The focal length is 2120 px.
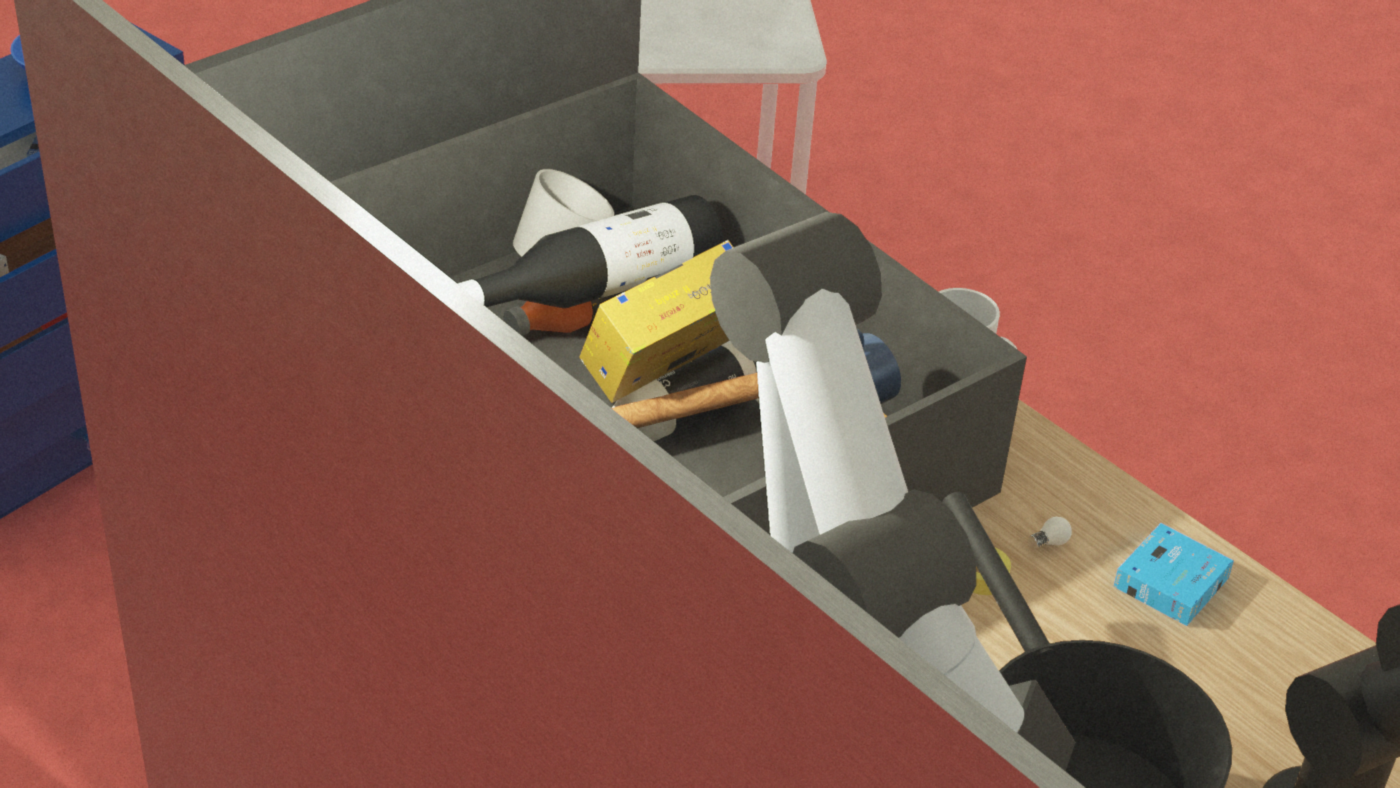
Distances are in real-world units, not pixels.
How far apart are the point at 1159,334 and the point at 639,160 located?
1.626 m

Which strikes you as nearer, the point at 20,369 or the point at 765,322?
the point at 765,322

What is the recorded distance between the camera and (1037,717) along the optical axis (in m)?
1.477

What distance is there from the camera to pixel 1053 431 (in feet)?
7.050

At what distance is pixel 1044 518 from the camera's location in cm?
204.7

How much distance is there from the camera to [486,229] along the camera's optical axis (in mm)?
2285

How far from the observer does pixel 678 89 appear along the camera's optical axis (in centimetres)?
426.8

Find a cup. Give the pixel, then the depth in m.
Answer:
(558, 207), 2.169 m

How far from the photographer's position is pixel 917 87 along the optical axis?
14.187 feet

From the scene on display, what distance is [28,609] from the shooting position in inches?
120.91

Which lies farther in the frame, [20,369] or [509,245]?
[20,369]

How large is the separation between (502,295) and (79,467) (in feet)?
4.755

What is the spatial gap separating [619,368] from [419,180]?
0.342 metres

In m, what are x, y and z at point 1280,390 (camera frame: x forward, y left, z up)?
(3.622, -0.990, 0.006)

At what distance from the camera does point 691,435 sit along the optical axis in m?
2.109

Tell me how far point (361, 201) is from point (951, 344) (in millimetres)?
613

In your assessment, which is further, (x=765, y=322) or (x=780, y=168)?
(x=780, y=168)

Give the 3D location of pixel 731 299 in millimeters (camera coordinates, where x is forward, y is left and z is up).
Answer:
(1537, -23, 68)
